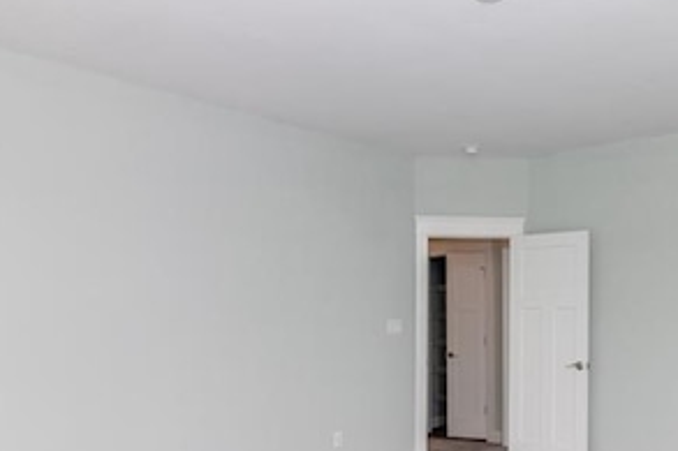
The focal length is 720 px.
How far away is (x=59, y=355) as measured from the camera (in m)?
4.11

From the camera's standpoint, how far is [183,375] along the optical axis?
15.0 feet

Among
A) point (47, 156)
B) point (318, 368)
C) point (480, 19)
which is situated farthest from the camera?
point (318, 368)

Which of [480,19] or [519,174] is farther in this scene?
[519,174]

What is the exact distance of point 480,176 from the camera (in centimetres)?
614

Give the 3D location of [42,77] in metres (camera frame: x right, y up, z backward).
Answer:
(-1.53, 0.75, -4.25)

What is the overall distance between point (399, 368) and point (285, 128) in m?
2.09

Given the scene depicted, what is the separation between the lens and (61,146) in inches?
168

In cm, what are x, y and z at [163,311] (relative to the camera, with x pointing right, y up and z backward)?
(-104, -54, -452)

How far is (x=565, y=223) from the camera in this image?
582 cm

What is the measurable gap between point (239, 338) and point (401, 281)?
5.32 ft

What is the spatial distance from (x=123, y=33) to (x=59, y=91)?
0.70 metres

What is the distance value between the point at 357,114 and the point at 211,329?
171 centimetres

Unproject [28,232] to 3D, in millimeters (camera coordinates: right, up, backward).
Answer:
(-1601, -68, -4103)

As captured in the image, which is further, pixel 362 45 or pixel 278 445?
pixel 278 445

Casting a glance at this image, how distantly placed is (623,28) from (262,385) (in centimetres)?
315

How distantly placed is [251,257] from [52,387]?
58.7 inches

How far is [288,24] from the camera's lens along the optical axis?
3562 millimetres

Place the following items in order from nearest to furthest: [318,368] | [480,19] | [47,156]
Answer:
[480,19] → [47,156] → [318,368]

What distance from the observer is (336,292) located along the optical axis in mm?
5468

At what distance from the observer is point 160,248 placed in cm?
456

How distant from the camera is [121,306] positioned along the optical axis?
4.36 meters

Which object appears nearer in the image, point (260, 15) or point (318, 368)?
point (260, 15)
